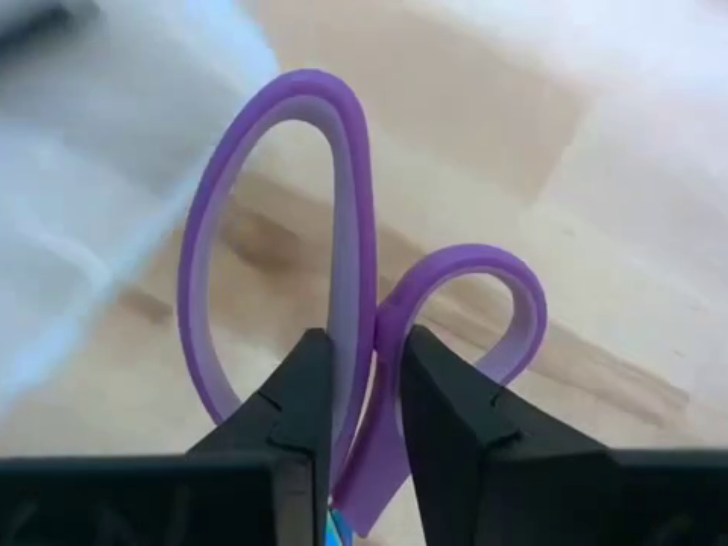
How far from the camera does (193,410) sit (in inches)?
6.93

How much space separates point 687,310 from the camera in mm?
184

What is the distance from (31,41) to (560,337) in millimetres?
216

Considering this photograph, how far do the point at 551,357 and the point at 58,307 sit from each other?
0.589 ft

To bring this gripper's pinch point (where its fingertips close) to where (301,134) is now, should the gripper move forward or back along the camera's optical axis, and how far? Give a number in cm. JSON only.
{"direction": "forward", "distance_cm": 6.3}

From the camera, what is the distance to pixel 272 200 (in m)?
0.174

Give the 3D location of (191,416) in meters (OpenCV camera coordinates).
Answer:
(-0.063, 0.053, 0.176)

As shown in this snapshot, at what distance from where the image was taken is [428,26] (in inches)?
6.81

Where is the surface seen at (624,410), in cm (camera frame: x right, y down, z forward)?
(9.4, 5.0, 18.5)

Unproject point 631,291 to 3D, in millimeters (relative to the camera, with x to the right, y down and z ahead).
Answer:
(96, 7, 183)

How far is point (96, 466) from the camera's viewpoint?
3.2cm

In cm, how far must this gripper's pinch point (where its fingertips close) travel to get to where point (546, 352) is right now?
9.7

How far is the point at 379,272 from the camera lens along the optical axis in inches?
6.99

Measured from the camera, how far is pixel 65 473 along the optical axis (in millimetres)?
31

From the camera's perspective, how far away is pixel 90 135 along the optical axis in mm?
167

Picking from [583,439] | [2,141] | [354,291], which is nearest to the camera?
[583,439]

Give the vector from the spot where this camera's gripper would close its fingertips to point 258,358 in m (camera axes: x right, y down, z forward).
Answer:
(-0.041, 0.012, 0.067)

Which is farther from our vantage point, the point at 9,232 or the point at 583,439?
the point at 9,232

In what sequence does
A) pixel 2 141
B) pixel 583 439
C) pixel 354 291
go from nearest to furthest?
pixel 583 439, pixel 354 291, pixel 2 141

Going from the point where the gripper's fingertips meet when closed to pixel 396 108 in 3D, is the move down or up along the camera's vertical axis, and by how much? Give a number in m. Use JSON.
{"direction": "up", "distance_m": 0.077}

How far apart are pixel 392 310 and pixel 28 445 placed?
0.155 m

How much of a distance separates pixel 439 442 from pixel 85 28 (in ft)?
0.589

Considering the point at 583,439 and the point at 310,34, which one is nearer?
the point at 583,439

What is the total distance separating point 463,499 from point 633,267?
0.473 ft

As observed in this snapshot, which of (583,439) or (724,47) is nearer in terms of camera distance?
(583,439)

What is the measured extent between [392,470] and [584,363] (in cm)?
10.0

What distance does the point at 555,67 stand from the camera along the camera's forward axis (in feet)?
0.579
